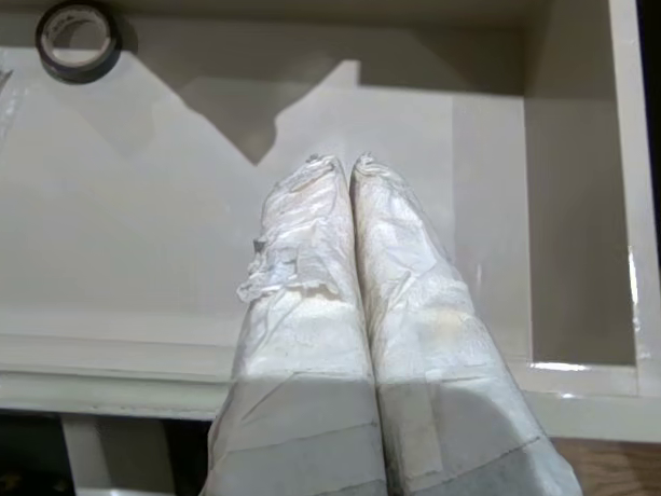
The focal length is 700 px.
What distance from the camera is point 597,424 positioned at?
0.988 feet

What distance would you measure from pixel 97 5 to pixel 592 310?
0.405 m

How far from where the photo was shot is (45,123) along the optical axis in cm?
51.1

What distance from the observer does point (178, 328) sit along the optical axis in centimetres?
48.6

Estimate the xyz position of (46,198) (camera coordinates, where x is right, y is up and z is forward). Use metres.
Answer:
(-0.208, 0.035, 0.499)

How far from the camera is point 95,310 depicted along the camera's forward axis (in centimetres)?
48.6

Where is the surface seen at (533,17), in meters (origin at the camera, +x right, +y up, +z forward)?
(0.148, 0.168, 0.510)

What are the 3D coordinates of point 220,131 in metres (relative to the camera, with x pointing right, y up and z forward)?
(-0.082, 0.087, 0.517)

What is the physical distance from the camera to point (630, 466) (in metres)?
0.866

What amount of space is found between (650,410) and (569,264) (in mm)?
150

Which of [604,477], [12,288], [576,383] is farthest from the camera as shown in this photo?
[604,477]

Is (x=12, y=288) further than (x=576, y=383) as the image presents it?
Yes

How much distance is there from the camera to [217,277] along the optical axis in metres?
0.495

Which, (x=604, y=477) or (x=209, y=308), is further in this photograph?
(x=604, y=477)

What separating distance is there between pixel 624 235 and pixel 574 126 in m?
0.095

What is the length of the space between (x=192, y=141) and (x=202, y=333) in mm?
143

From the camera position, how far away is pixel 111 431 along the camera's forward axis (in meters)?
0.604

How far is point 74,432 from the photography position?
1.935ft

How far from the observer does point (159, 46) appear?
526 mm

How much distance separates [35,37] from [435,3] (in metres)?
0.305

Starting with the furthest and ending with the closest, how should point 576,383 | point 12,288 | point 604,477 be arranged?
point 604,477
point 12,288
point 576,383

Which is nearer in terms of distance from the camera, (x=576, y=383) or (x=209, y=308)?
(x=576, y=383)

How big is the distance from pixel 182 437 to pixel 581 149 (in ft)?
1.395
